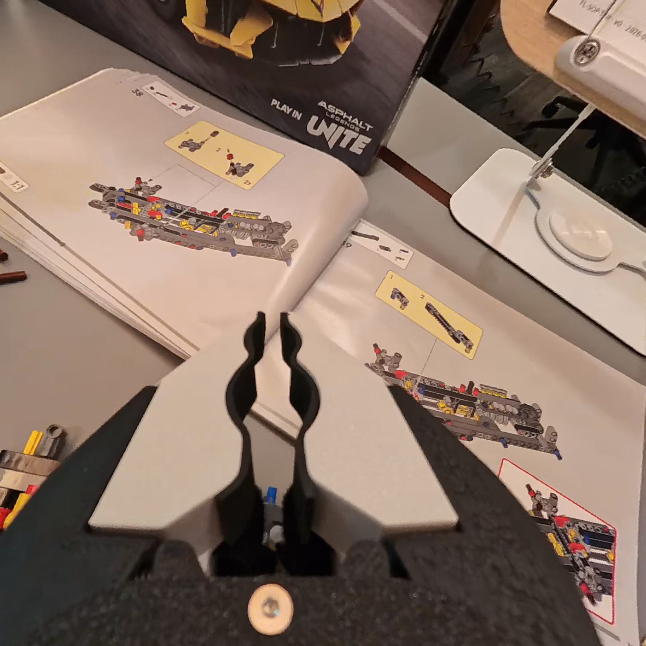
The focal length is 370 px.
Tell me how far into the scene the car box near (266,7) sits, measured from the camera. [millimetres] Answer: 293 millimeters
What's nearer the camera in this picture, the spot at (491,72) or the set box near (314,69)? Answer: the set box near (314,69)
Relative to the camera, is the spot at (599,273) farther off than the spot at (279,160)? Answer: yes
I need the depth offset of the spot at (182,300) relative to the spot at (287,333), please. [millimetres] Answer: 100 millimeters
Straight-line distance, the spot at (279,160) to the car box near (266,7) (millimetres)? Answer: 105 millimeters
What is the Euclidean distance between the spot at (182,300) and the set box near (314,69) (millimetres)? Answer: 218 millimeters
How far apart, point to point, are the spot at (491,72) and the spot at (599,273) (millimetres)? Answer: 2402 millimeters
